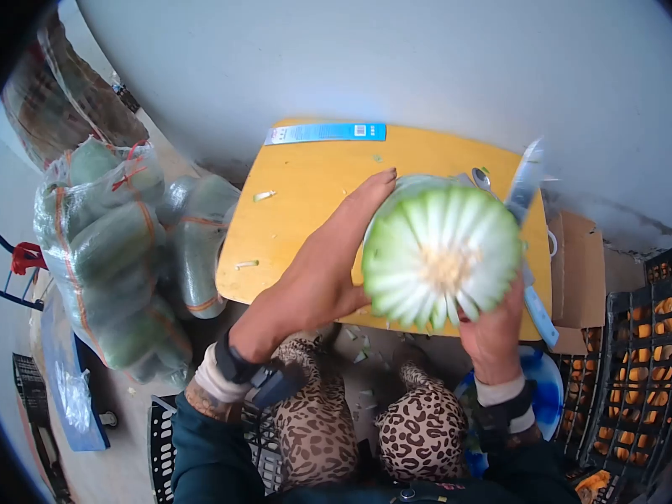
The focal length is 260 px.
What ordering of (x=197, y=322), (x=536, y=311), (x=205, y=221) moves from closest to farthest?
(x=536, y=311) → (x=205, y=221) → (x=197, y=322)

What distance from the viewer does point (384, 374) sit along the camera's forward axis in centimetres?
60.0

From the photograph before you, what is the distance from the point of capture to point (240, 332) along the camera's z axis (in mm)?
226

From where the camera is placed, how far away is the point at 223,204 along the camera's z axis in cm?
57.6

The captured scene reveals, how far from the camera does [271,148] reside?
490mm

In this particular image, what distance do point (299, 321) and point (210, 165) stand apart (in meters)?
0.752

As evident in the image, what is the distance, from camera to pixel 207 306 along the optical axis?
0.522 metres

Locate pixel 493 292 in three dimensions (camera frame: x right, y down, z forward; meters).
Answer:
(0.118, 0.030, 0.166)

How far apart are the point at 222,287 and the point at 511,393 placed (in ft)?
1.463

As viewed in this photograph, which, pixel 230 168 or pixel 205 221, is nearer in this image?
pixel 205 221

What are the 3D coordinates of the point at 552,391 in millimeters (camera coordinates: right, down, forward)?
(566, 372, 427)

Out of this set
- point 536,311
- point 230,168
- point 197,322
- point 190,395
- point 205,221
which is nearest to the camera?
point 190,395

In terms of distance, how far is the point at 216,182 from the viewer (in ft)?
1.976

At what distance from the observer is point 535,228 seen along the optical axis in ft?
1.236

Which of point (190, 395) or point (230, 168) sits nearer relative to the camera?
point (190, 395)

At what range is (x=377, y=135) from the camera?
0.473 metres

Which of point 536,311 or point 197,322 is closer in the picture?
point 536,311

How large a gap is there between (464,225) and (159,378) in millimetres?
818

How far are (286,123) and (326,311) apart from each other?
0.466m

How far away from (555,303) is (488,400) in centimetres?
34.6

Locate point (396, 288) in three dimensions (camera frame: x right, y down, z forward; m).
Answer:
(0.041, 0.025, 0.173)

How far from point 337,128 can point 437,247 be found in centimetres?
41.9

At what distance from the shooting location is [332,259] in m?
0.189
